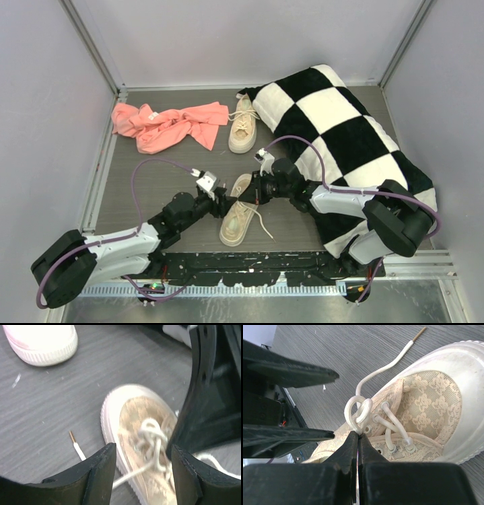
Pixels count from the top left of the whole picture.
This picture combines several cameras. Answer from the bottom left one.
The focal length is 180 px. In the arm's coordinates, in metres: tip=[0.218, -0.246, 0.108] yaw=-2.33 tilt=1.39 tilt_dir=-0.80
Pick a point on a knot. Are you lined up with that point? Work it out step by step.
Knot: at (151, 434)
Spot straight below the gripper: (135, 464)
Offset right in the image ≈ 0.015 m
Offset up in the image ≈ 0.031 m
Image right, in the arm's axes = (cos(yaw), sin(yaw)) = (cos(-2.33), sin(-2.33)) = (-0.688, -0.725)
Image up, in the arm's axes = (-sin(yaw), cos(yaw)) = (0.725, -0.688)
Move = offset right × image right + offset up × image up = 0.015 × (-0.688, -0.725) + 0.031 × (0.725, -0.688) = (0.012, -0.032) m
Target = tip + move = (0.218, -0.246) + (0.012, -0.032) = (0.230, -0.278) m
Length of the move = √(0.012² + (-0.032)²) = 0.034 m
Lined up (within 0.02 m)? 0.034 ≥ 0.02, so no
